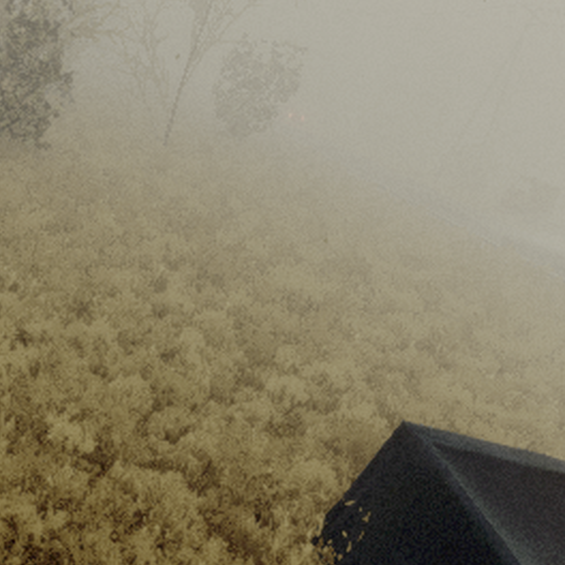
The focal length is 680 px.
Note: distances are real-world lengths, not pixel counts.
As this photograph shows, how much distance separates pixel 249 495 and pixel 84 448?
5.07 ft

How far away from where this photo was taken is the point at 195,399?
269 inches

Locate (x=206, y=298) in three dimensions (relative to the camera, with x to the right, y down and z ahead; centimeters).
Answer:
(-113, 25, 983)

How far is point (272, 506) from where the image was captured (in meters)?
6.10

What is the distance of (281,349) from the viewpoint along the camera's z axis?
29.2 ft

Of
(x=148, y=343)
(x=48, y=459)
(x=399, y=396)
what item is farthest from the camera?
(x=399, y=396)

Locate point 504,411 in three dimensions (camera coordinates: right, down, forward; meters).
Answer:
(2.98, 1.83, 10.02)

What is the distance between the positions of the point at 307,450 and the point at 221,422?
3.19 ft

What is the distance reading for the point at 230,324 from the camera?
9.14m

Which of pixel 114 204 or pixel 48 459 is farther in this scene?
pixel 114 204

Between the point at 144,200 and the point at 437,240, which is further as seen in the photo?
the point at 437,240

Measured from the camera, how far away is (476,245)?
2688 centimetres

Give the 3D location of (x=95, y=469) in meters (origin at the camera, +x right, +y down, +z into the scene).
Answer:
(-1.54, 1.54, 5.35)

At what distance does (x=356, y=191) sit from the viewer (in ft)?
96.8

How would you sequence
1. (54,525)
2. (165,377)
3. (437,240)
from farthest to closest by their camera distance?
(437,240) → (165,377) → (54,525)

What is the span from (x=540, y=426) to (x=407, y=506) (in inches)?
206

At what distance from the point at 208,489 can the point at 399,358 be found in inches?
219

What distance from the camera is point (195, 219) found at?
1400cm

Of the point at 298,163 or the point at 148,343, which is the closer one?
the point at 148,343

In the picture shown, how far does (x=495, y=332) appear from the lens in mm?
14471

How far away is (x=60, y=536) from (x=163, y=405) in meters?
2.55
